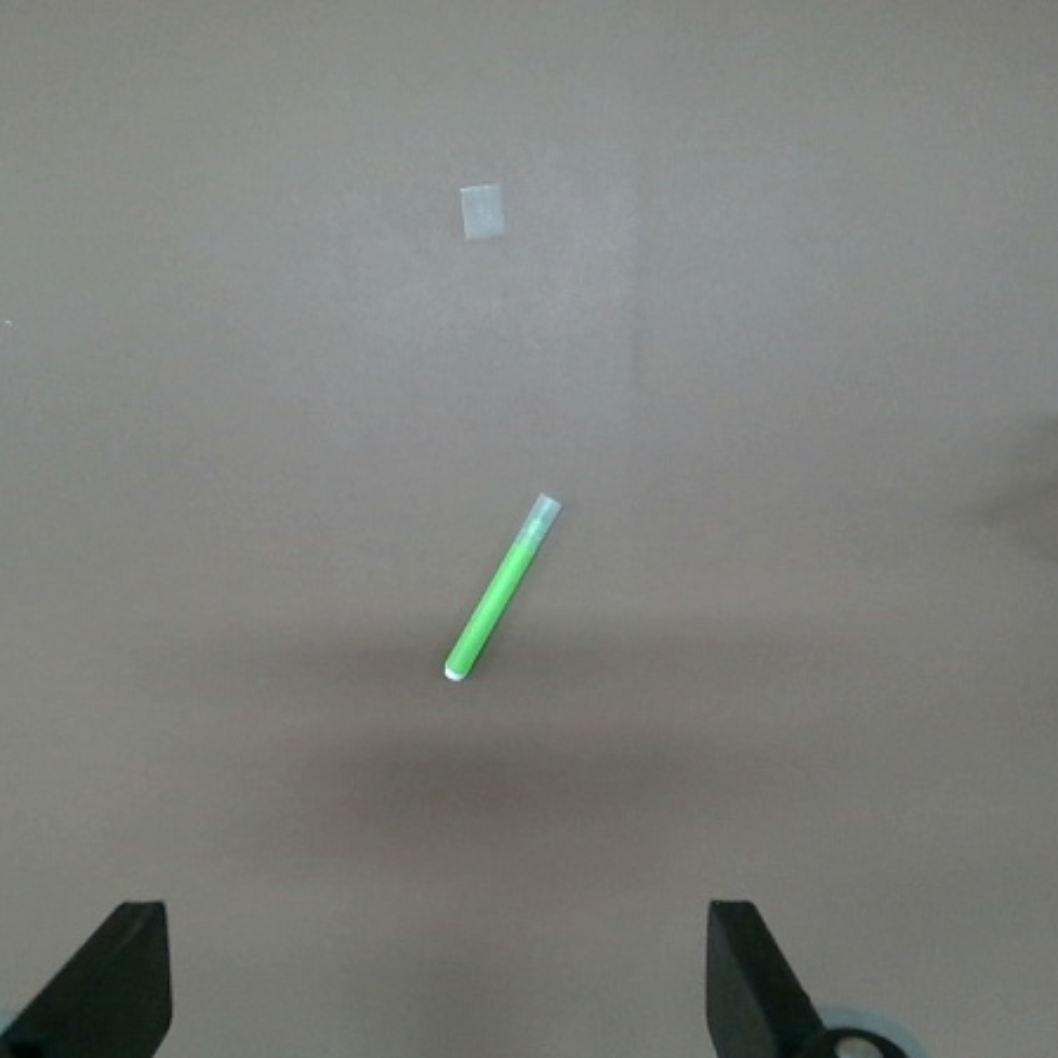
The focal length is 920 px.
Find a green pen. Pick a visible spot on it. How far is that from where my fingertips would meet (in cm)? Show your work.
Where the fingertips would meet: pixel (440, 920), depth: about 16.4 cm
Green pen: pixel (498, 594), depth: about 58.1 cm
Ahead = object depth - fingertip depth = 58.1 - 16.4 = 41.7 cm
Right of the fingertips: about 1.1 cm
Down from the fingertips: about -5.0 cm
Distance = sqrt(ahead^2 + right^2 + down^2) = sqrt(41.7^2 + 1.1^2 + (-5.0)^2) = 42.0 cm
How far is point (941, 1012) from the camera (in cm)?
63.4
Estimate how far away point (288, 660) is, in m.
0.601
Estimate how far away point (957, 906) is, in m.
0.619
